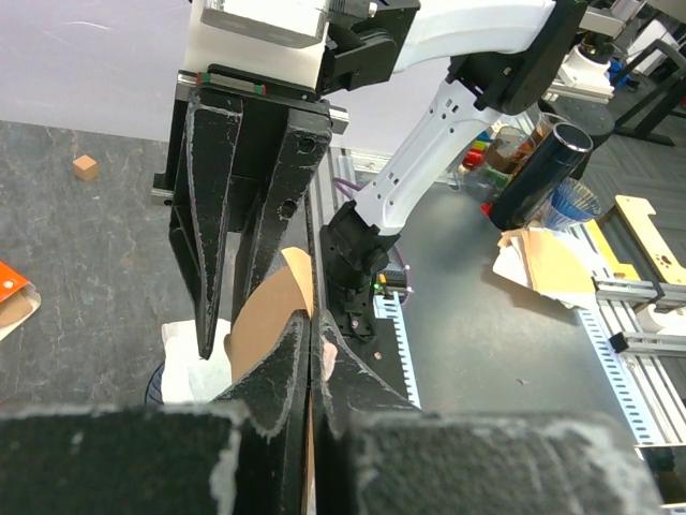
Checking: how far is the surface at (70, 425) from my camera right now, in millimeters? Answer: 32 mm.
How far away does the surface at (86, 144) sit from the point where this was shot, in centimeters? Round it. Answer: Approximately 73 cm.
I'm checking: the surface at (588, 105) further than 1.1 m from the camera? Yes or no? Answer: Yes.
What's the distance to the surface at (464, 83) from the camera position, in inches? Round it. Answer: Estimated at 19 in.
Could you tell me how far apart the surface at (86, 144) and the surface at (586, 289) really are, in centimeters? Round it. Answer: Somewhere around 87 cm.
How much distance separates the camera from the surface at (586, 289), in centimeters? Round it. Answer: 80 cm or so.
